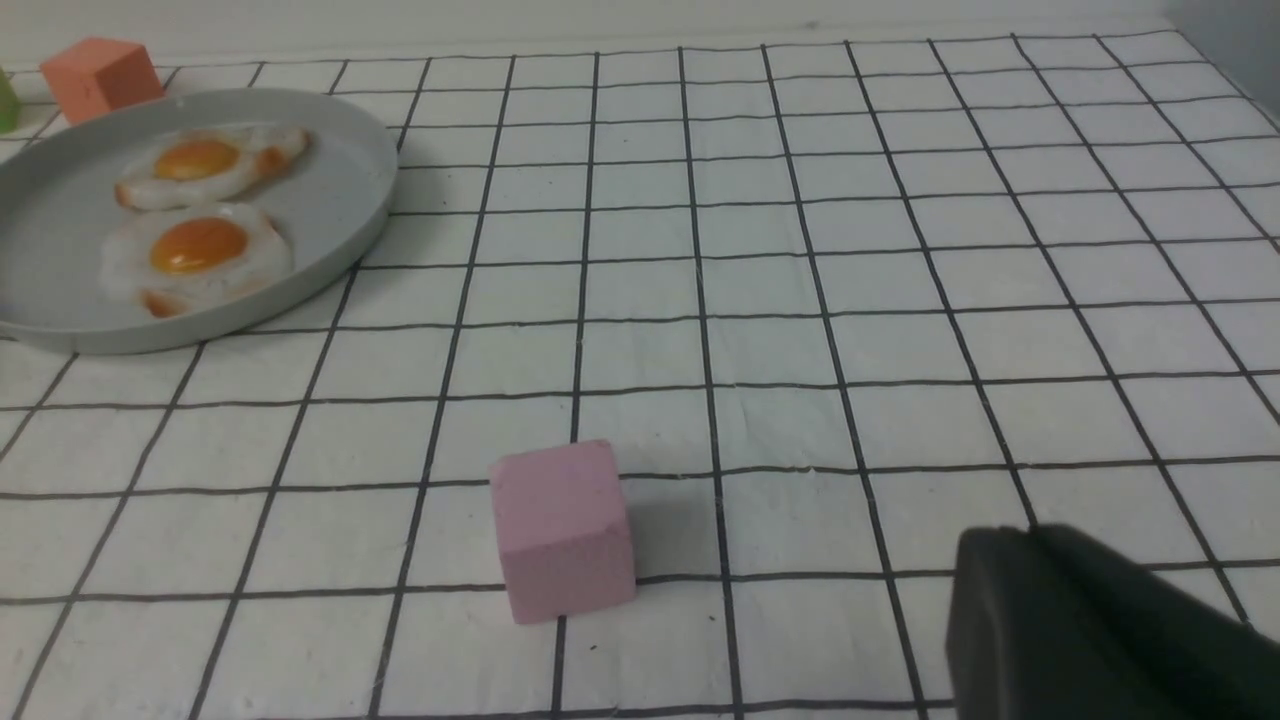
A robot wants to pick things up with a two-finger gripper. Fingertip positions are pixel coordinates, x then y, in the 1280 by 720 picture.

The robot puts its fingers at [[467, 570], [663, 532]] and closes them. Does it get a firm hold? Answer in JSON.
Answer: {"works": true}

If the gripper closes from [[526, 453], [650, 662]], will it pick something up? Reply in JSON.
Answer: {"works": true}

